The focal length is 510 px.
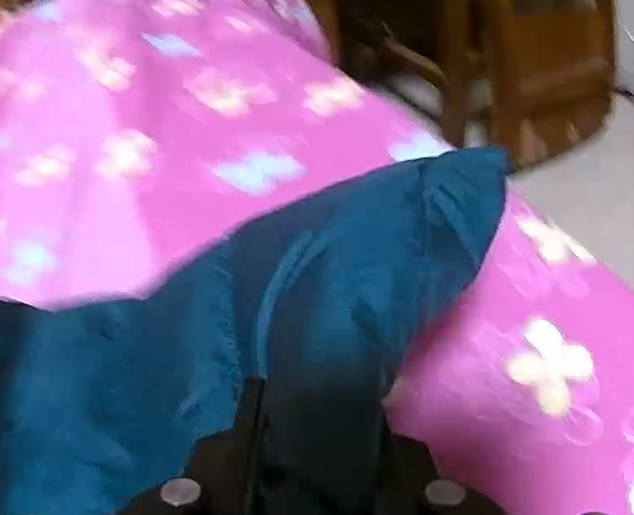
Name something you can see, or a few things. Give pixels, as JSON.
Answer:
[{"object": "sleeve", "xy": [366, 280]}]

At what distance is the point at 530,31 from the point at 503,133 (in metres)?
0.19

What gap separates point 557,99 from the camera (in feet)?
2.75

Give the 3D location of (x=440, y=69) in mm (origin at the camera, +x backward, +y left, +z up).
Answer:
(-887, -233, 353)

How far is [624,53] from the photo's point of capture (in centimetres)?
96.3

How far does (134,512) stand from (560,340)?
7.04 inches

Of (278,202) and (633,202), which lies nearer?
(278,202)

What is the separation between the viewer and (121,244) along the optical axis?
26.0 centimetres

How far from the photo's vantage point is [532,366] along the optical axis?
18.5 cm

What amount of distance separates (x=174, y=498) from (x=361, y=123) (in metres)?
0.28

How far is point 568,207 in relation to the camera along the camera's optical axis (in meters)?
0.87

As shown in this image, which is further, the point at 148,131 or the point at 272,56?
the point at 272,56

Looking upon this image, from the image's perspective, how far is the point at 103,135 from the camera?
0.33m

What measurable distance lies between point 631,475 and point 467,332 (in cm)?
9.0

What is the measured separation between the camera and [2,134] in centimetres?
38.3

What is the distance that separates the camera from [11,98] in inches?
17.03

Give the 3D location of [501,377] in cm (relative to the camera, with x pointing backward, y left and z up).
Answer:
(-18.4, -7.2, -4.6)
